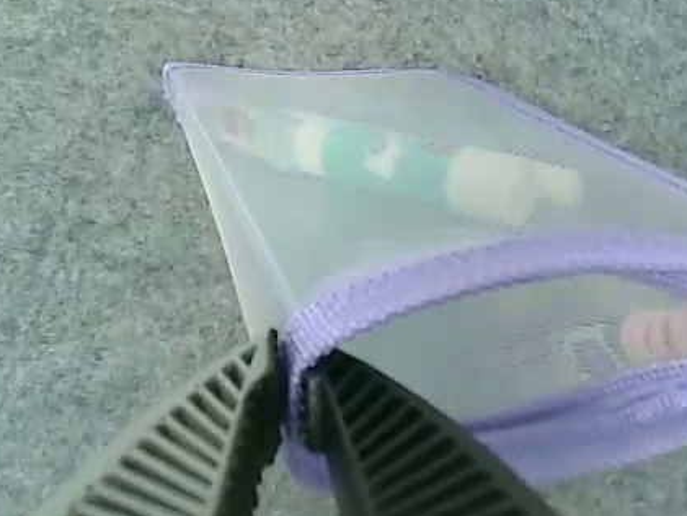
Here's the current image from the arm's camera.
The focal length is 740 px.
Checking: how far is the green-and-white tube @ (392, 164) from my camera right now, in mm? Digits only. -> 284
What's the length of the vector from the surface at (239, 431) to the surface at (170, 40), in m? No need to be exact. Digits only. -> 0.23
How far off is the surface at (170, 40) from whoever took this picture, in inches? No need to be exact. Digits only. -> 12
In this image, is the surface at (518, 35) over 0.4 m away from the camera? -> no
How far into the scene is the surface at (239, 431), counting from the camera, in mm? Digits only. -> 108
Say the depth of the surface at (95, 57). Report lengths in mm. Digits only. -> 292
